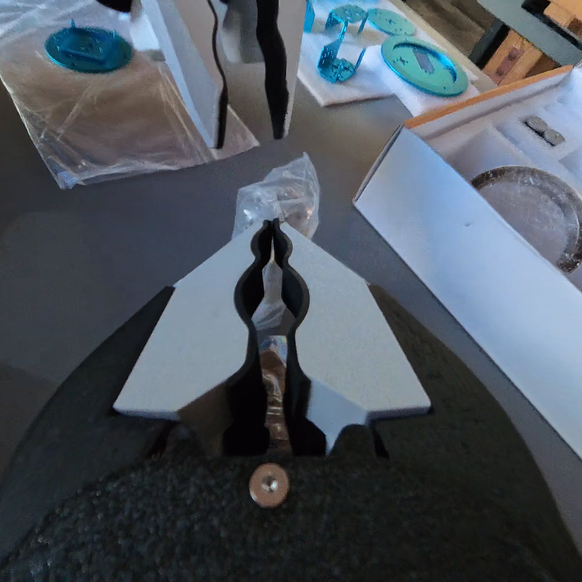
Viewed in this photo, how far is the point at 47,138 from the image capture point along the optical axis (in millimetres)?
247

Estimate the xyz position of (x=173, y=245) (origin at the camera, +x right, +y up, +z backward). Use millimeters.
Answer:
(-87, 35, -236)

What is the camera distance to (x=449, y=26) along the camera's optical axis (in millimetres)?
2474

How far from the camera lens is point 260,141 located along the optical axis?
30.6 cm

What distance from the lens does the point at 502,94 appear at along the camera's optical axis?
0.944 ft

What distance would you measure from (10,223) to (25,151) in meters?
0.07

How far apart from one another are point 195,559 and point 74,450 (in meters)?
0.03

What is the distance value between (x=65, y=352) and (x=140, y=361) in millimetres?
154

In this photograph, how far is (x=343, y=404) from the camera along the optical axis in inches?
2.70

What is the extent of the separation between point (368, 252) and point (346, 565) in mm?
248

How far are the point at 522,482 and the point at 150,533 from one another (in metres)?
0.06

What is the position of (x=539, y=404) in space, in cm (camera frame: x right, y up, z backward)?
(17.2, -7.6, -24.8)

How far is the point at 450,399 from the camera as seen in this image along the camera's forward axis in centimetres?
7.0

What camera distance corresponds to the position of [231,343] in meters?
0.08

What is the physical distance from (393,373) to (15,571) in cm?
6.7

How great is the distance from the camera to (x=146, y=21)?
137mm

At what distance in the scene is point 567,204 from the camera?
0.25 metres

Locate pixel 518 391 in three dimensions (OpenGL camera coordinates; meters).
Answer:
(0.163, -0.070, -0.255)
